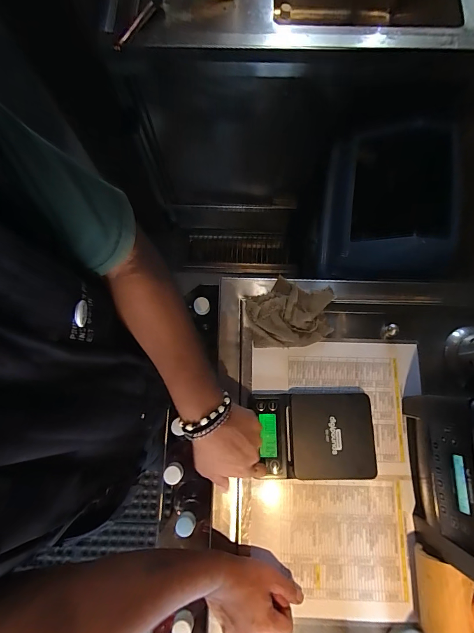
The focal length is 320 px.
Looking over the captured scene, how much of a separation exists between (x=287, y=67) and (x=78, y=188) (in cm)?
71.3

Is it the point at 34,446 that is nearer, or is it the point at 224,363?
the point at 34,446

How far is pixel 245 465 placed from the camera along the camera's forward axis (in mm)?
412

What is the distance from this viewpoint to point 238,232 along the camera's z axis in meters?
1.496

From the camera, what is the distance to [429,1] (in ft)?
3.103

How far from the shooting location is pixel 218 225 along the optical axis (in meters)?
1.462

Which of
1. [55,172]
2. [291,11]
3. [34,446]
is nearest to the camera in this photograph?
[34,446]

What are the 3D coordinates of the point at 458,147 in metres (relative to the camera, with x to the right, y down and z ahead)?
(0.519, -0.395, 0.755)

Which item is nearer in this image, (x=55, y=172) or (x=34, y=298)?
(x=34, y=298)

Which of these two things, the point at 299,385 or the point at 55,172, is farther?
the point at 299,385

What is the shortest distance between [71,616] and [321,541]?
0.352 m

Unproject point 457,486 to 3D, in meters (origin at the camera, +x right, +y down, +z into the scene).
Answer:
(0.276, 0.212, 0.404)

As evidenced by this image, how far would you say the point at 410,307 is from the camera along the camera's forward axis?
57.4cm

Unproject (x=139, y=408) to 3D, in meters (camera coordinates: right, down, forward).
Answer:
(-0.120, 0.113, 0.396)

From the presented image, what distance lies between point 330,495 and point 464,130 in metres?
0.853

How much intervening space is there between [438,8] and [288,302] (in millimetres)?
1072

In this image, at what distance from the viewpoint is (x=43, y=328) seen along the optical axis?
0.259 meters

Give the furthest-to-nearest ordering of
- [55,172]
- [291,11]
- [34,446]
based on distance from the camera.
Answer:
[291,11] > [55,172] > [34,446]

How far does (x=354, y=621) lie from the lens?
0.470m

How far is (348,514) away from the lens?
1.626ft

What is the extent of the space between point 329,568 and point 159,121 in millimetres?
1564

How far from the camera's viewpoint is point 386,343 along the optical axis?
0.557 meters

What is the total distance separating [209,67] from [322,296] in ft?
2.040
